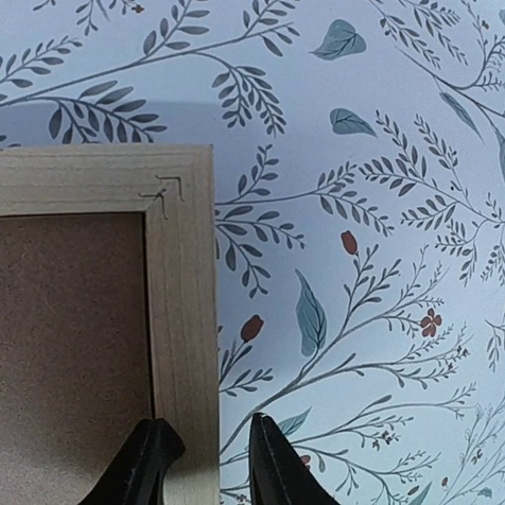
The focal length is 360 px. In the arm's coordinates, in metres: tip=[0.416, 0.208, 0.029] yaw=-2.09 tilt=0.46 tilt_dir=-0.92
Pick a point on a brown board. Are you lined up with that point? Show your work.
Brown board: pixel (4, 387)
Going straight down, the gripper lands at: (203, 431)
Error right in the image ≈ -0.056 m
Error up in the image ≈ 0.015 m
Image right, in the arm's axes = (cos(yaw), sin(yaw)) = (cos(-2.09), sin(-2.09)) = (-0.496, -0.868)
Image up, in the arm's axes = (-sin(yaw), cos(yaw)) = (0.868, -0.496)
Move = error right · image right + error up · image up = -0.056 · (-0.496, -0.868) + 0.015 · (0.868, -0.496) = (0.041, 0.041) m
New position = tip + move = (0.416, 0.208) + (0.041, 0.041) = (0.457, 0.249) m
Length of the move = √(0.041² + 0.041²) = 0.058 m
Lined up (within 0.02 m)? 0.058 ≥ 0.02, so no
